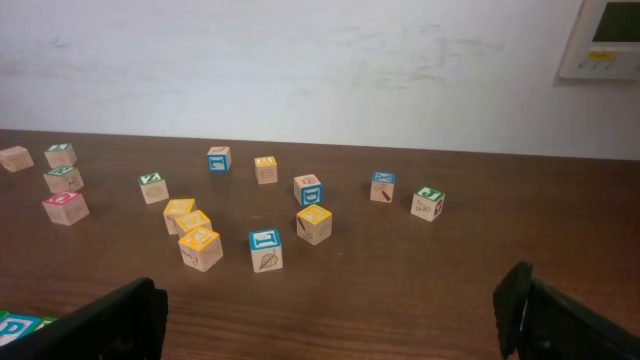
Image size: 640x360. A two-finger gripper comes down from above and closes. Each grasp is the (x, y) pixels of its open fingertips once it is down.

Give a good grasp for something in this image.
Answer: [[278, 235], [349, 229]]

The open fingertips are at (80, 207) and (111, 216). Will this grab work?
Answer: No

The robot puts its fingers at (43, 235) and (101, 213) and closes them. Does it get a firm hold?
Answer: No

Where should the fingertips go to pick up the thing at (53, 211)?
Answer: [[39, 222], [96, 204]]

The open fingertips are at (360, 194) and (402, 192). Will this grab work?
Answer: Yes

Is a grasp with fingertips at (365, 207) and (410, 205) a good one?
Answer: No

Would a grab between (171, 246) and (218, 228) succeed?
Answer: Yes

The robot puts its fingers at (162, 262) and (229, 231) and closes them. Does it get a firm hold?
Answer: Yes

